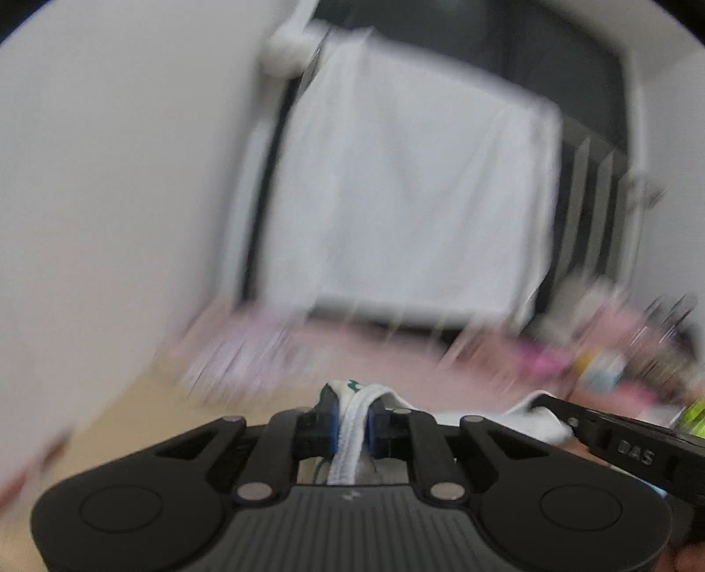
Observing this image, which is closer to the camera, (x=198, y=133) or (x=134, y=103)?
(x=134, y=103)

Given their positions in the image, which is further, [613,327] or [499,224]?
[499,224]

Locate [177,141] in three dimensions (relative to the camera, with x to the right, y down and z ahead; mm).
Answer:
(-311, -313, 459)

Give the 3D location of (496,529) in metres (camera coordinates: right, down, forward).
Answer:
(0.026, 0.038, 0.046)

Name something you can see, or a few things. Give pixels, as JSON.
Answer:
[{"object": "white garment", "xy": [352, 445]}]

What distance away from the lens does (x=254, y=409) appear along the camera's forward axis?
1.706 feet

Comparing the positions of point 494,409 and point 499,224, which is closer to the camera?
point 494,409

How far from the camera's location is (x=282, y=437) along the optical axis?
8.3cm

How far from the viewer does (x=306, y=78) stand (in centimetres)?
71.9

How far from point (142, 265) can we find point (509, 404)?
2.760 feet

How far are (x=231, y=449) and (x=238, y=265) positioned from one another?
96.3 centimetres

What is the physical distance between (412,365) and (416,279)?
0.755 feet

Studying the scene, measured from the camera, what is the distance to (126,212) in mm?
378

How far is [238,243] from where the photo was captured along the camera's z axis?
94.8 centimetres

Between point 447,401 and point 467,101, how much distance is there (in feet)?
2.740

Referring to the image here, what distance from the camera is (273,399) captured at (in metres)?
0.568

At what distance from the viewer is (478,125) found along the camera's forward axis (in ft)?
2.559

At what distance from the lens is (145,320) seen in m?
0.515
